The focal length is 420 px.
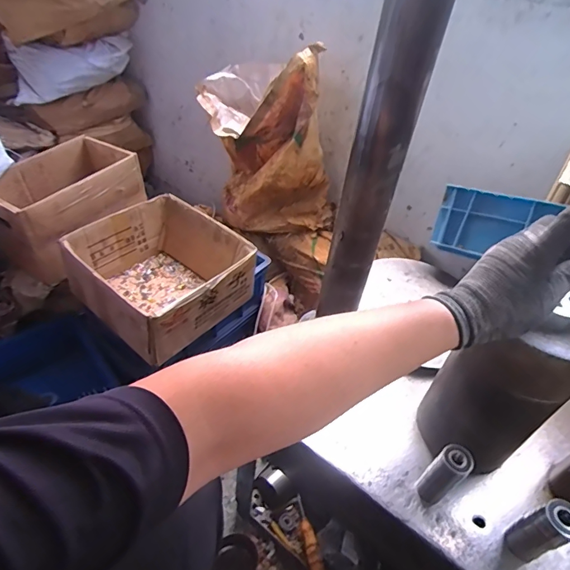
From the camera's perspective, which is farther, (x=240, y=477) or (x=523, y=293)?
(x=240, y=477)

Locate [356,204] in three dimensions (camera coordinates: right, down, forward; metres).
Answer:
(0.090, -0.101, 0.530)

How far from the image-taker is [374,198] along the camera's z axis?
20.29 inches

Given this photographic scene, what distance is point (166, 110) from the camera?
158.2cm

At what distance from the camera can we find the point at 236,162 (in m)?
1.328

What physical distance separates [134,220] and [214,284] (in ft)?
0.968

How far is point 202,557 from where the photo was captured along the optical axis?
508 millimetres

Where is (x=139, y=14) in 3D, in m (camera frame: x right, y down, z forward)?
(-0.485, -0.902, 1.411)

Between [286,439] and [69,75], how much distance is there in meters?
1.385

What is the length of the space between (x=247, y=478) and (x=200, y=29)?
1323 millimetres

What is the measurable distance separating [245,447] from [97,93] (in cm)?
147.0

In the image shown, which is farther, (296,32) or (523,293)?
(296,32)

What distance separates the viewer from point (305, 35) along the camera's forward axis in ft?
3.716

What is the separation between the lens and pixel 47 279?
3.228ft

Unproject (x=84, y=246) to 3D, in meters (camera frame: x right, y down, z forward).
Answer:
(-0.421, -0.082, 0.890)

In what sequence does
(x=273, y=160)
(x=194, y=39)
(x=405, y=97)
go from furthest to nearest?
(x=194, y=39) > (x=273, y=160) > (x=405, y=97)

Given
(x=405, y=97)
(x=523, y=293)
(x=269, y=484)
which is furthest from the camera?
(x=269, y=484)

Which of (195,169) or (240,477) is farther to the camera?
(195,169)

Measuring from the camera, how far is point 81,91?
4.481 feet

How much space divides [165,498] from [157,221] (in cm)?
83.5

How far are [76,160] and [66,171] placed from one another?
0.042m

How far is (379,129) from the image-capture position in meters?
0.466

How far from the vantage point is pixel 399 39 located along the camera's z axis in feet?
1.338
